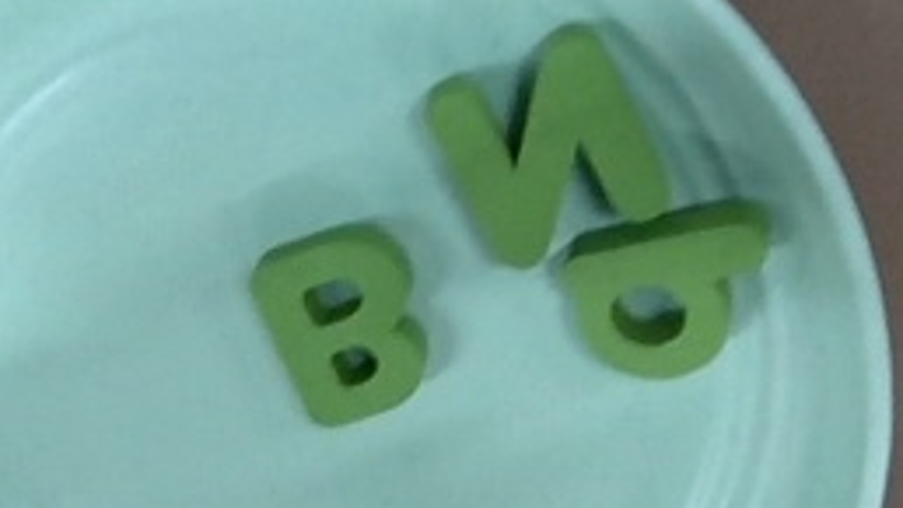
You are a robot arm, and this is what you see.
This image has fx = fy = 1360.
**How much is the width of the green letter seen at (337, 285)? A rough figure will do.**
2 cm.

